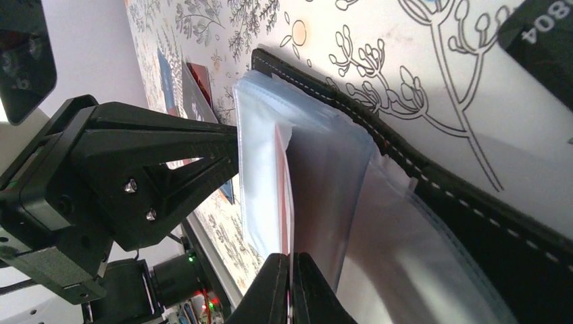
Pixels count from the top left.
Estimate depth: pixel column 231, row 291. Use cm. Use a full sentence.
The camera is separated from pixel column 231, row 291 by 33.5 centimetres.
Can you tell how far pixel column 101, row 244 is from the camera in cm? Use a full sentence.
The camera sees pixel column 101, row 244 at a depth of 13.8 centimetres.
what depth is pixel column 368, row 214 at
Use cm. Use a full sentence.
Along the camera's viewing axis, pixel column 368, row 214 is 9.2 centimetres out.
